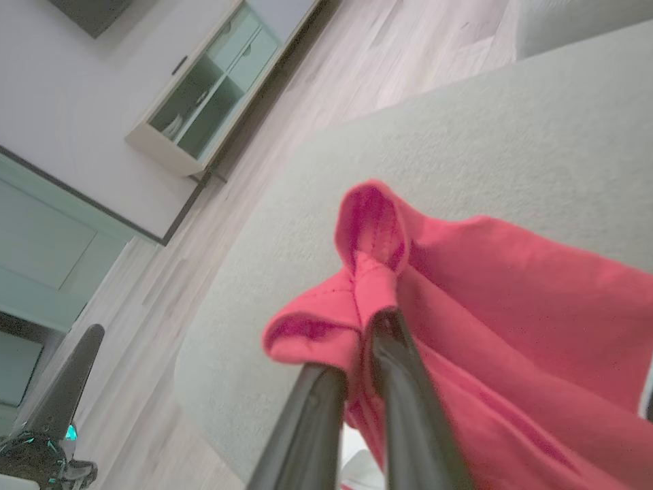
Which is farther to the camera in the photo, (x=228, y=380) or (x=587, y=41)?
(x=228, y=380)

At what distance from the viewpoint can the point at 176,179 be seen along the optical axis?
7.366ft

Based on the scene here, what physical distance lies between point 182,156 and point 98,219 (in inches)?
32.55

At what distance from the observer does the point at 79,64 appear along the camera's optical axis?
6.290 ft

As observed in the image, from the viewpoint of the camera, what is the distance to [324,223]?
394 millimetres

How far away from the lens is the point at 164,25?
7.106ft

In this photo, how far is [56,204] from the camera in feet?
7.678

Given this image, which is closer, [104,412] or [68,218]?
[104,412]

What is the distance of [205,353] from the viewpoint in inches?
17.99

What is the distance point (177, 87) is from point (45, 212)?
1308mm

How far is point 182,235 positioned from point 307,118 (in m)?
1.045

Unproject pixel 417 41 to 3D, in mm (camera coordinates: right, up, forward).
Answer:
(375, 838, 1401)

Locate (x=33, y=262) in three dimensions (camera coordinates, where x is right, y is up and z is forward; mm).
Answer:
(-1954, -120, 2368)

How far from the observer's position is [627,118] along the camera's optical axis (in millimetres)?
205

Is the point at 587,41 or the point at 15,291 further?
the point at 15,291

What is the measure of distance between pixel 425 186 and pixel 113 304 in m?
2.551

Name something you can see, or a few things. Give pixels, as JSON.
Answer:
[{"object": "garment", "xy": [537, 326]}]

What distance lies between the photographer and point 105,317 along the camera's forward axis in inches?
90.20
